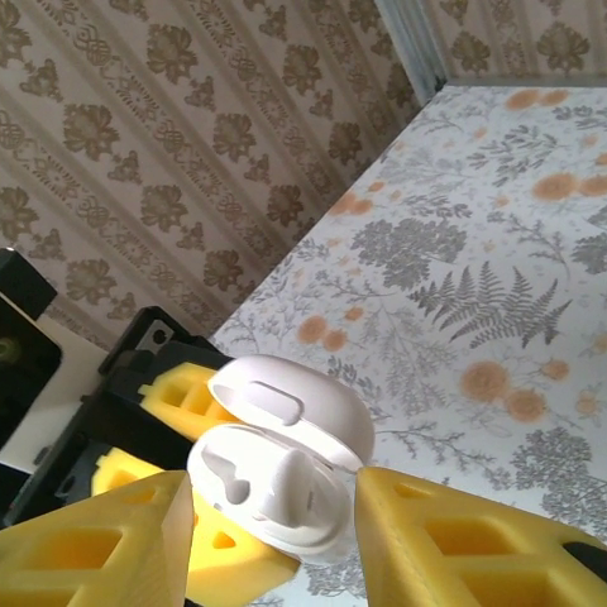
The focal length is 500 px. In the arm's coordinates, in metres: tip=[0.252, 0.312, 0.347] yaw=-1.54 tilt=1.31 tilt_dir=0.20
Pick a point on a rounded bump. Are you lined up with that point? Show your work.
Rounded bump: at (292, 487)
Spot straight below the gripper: (331, 532)
Gap right in the picture ≈ -0.005 m
Gap up in the picture ≈ 0.009 m
Picture right, in the arm's axes = (cos(yaw), sin(yaw)) = (cos(-1.54), sin(-1.54)) = (0.031, -1.000)
Picture up, in the arm's axes = (-sin(yaw), cos(yaw)) = (1.000, 0.031)
Move = gap right × picture right + gap up × picture up = -0.005 × (0.031, -1.000) + 0.009 × (1.000, 0.031) = (0.009, 0.005) m
Goal = tip + move = (0.252, 0.312) + (0.009, 0.005) = (0.261, 0.317) m
Distance to move = √(0.009² + 0.005²) = 0.010 m
Lined up (within 0.02 m)? 0.010 < 0.02, so yes
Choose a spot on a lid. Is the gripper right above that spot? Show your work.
Lid: at (296, 402)
Spot straight below the gripper: (331, 532)
Gap right in the picture ≈ 0.004 m
Gap up in the picture ≈ 0.022 m
Picture right, in the arm's axes = (cos(yaw), sin(yaw)) = (cos(-1.54), sin(-1.54)) = (0.031, -1.000)
Picture up, in the arm's axes = (-sin(yaw), cos(yaw)) = (1.000, 0.031)
Move = gap right × picture right + gap up × picture up = 0.004 × (0.031, -1.000) + 0.022 × (1.000, 0.031) = (0.022, -0.003) m
Goal = tip + move = (0.252, 0.312) + (0.022, -0.003) = (0.274, 0.309) m
Distance to move = √(0.022² + (-0.003)²) = 0.022 m
Lined up (within 0.02 m)? 0.022 ≥ 0.02, so no
